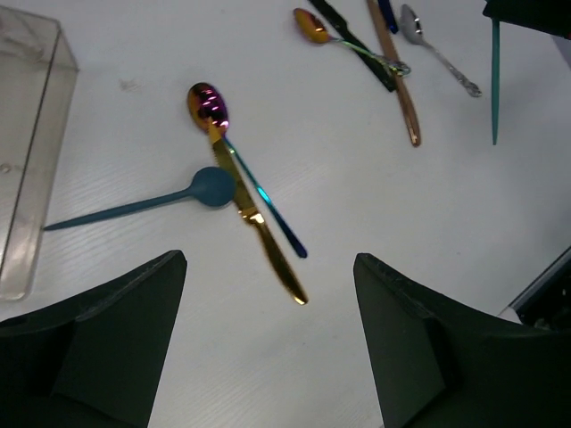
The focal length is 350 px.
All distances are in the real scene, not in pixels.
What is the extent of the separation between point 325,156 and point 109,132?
0.224m

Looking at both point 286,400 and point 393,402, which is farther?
point 286,400

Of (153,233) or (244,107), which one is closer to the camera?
(153,233)

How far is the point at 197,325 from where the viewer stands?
0.328 m

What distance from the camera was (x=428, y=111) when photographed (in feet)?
1.471

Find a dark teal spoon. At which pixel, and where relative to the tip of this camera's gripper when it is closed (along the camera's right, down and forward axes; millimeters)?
[210,187], offset (-64, -48, 187)

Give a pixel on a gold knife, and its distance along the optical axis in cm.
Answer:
(261, 230), 35.9 cm

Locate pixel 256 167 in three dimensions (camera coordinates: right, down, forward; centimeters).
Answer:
(-2.7, -5.6, 37.0)

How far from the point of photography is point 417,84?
45.1 cm

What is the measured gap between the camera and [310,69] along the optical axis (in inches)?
16.05

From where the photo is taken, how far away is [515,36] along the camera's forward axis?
0.518 m

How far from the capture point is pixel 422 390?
0.257 ft

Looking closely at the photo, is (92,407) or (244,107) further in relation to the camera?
(244,107)

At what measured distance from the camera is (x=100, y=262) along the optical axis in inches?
12.31

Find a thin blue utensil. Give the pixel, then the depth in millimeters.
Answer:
[272, 212], 366 millimeters

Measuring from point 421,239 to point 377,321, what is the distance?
0.328 meters

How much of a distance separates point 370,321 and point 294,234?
0.818ft

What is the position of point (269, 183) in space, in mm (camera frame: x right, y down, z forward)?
(-13, -39, 371)

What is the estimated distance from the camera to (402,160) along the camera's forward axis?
16.71 inches

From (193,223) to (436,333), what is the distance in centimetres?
29.6

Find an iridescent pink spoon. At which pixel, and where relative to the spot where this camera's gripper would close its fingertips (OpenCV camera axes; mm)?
(207,105), offset (-68, -129, 192)
